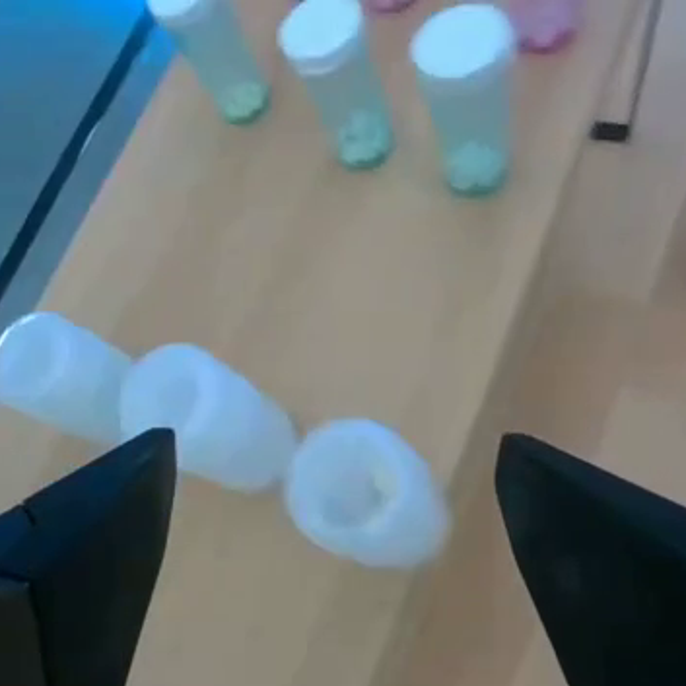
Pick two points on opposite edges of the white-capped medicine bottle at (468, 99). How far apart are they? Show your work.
Physical size ≈ 2.7 cm
Opposite edges: (424, 99), (510, 99)
Size in pixels = 510 − 424 = 86 px
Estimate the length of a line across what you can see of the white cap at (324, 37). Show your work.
Physical size ≈ 2.7 cm
Opposite edges: (278, 37), (364, 37)
Size in pixels = 364 − 278 = 86 px
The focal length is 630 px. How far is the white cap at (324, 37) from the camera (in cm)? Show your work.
Distance = focal length × physical size ÷ size in pixels = 630 × 2.7 ÷ 86 = 19.8 cm
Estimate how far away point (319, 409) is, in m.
0.218
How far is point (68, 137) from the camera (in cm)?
183.1
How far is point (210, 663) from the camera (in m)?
0.201
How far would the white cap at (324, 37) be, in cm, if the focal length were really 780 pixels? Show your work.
Distance = focal length × physical size ÷ size in pixels = 780 × 2.7 ÷ 86 = 24.5 cm
